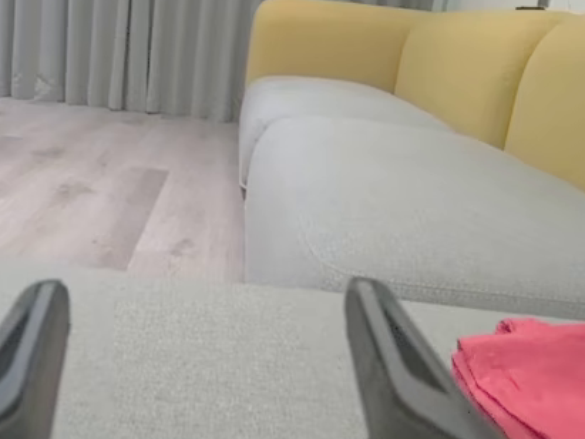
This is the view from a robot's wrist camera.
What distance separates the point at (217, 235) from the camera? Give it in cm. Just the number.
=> 186
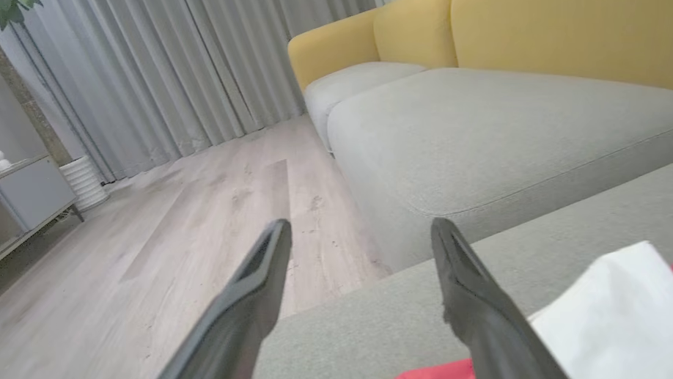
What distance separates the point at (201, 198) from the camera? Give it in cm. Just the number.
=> 209
